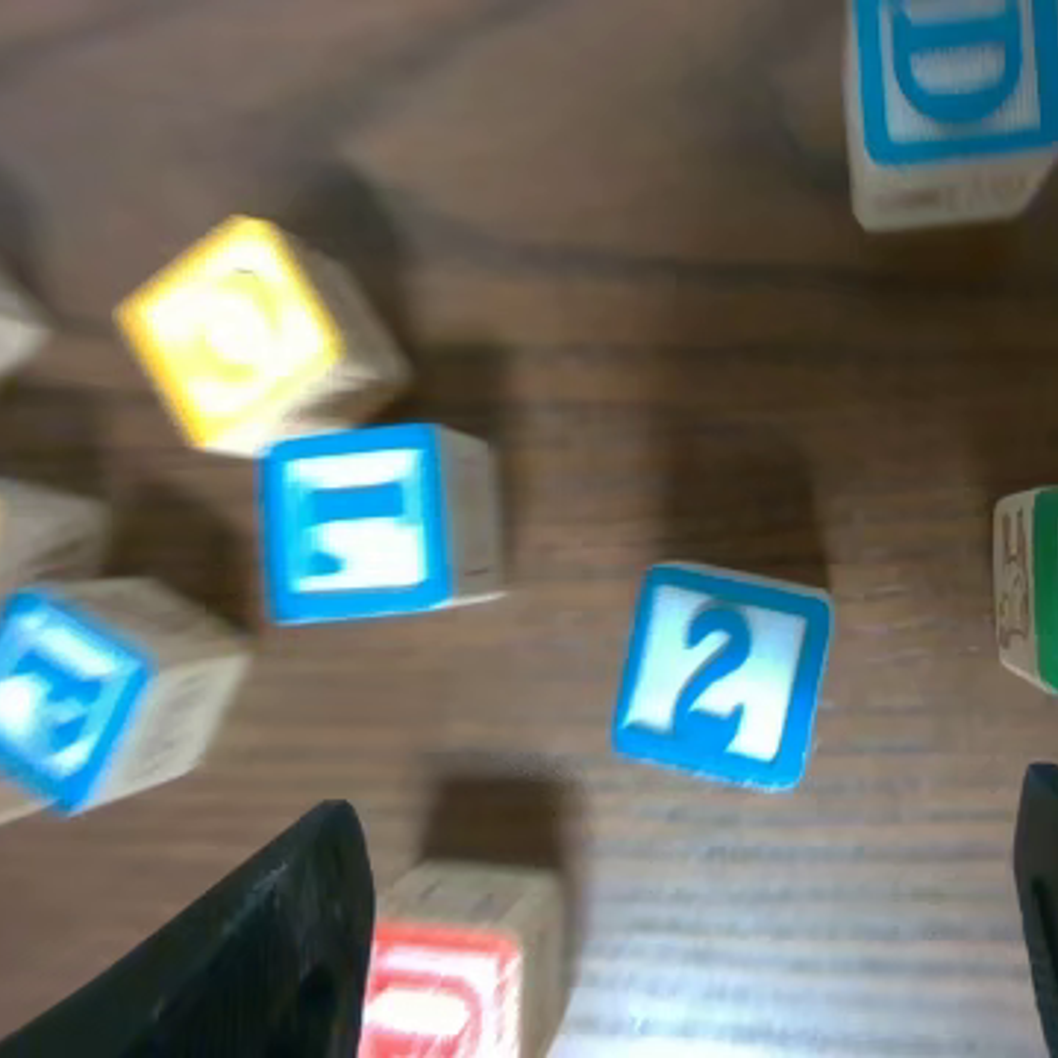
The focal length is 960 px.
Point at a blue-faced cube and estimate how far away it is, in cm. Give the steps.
Position in the image: (377, 495)
Edge pixels: (370, 430), (389, 615)
Size in pixels = sqrt((389 - 370)^2 + (615 - 430)^2) = 186 px
Physical size ≈ 3.0 cm
Depth = focal length * physical size / size in pixels = 960 * 3.0 / 186 = 15.5 cm
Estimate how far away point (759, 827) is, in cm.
17.3
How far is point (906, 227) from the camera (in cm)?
17.2
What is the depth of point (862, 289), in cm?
17.4
